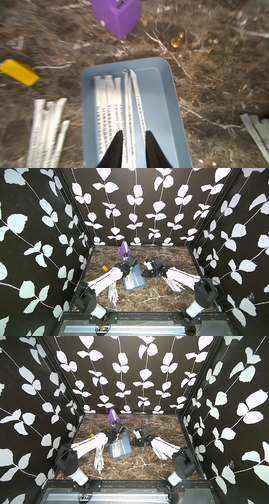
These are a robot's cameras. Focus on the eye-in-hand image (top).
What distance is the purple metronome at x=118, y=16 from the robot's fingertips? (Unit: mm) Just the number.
208
